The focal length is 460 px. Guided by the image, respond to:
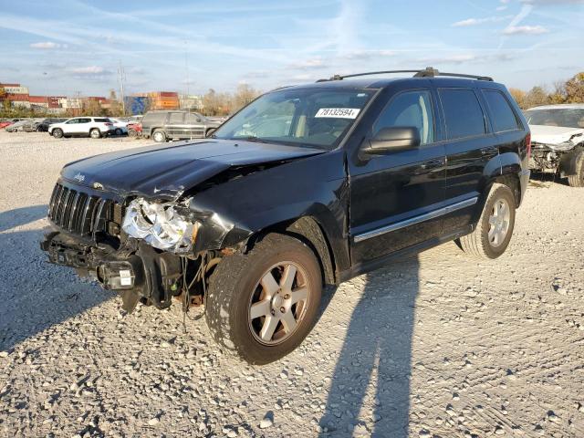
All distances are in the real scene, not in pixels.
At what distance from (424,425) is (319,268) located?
4.12 ft

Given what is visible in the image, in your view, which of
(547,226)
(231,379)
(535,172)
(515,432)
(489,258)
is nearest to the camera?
(515,432)

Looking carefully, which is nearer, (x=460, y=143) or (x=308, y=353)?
(x=308, y=353)

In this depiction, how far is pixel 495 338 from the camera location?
3553mm

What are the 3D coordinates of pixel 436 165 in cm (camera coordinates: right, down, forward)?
(130, -48, 415)

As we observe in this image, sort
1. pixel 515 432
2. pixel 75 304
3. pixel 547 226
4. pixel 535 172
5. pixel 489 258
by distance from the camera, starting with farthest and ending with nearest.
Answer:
pixel 535 172 → pixel 547 226 → pixel 489 258 → pixel 75 304 → pixel 515 432

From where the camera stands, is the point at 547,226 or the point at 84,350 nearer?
the point at 84,350

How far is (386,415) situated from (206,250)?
143cm

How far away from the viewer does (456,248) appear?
572cm

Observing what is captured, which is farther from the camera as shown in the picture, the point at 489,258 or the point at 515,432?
the point at 489,258

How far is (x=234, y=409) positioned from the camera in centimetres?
274

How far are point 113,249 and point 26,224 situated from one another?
4.54 meters

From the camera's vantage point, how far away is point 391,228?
382cm

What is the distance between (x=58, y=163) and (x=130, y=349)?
14393 mm

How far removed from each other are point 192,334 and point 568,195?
879 cm

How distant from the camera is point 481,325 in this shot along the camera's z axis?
12.4 ft

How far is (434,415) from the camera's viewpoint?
267 cm

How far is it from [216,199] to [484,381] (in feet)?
6.81

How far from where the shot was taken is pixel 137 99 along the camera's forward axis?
6612 centimetres

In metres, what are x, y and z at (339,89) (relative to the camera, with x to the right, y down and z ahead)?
(0.42, -1.14, 4.09)

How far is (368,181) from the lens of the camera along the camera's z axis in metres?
3.54

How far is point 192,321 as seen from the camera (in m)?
3.80

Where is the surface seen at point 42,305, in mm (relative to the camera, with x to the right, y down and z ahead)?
(-2179, 753, 4027)
